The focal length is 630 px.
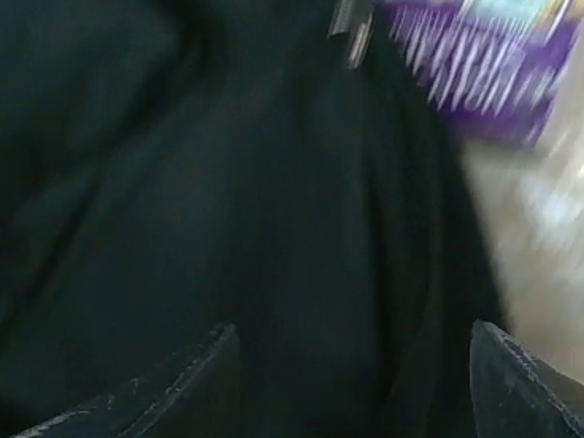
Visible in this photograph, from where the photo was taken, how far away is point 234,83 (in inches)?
10.43

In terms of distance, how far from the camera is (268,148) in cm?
26.0

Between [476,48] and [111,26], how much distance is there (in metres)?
0.155

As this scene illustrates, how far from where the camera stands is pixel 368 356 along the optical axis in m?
0.245

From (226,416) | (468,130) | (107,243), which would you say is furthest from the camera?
(107,243)

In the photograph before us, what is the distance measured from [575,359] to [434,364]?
0.057 metres

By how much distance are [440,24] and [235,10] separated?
3.32 inches

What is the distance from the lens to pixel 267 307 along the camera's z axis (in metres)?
0.260

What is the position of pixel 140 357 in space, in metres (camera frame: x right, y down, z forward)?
(-0.067, 0.062, 0.284)

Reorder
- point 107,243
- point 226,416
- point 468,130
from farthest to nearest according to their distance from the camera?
1. point 107,243
2. point 468,130
3. point 226,416

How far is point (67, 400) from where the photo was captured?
303 mm

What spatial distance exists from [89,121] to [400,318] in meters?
0.161

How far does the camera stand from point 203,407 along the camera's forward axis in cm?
11.2

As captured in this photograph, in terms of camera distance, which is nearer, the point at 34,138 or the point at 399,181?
the point at 399,181

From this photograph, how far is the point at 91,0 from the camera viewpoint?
0.939 ft

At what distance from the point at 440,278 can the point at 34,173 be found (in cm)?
18.9

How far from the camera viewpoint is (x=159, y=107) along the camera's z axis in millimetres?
279

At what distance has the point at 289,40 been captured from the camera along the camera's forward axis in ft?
0.849

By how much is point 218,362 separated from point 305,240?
135mm

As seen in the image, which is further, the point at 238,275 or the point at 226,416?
the point at 238,275

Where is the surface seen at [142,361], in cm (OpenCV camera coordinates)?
(-6.7, 6.4, 28.4)

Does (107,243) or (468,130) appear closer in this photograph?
(468,130)

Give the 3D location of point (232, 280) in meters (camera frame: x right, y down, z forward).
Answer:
(-0.025, 0.026, 0.265)
